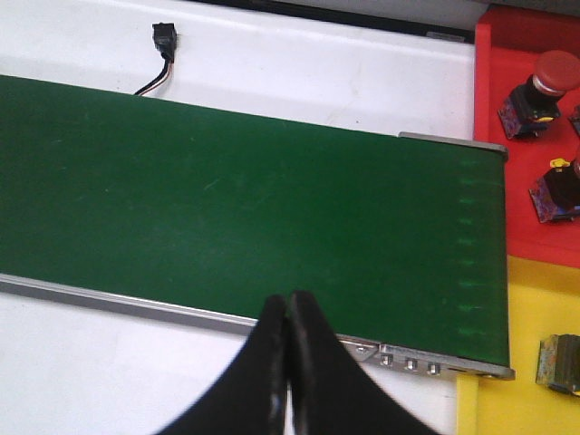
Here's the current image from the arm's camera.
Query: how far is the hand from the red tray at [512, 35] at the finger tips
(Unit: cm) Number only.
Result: 43.1
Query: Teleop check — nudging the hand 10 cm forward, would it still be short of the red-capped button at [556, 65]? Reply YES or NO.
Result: YES
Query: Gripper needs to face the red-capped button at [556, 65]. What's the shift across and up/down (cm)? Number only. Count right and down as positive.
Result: (20.0, -5.2)
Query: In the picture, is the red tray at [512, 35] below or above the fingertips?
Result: above
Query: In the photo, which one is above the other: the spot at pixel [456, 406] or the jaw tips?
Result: the jaw tips
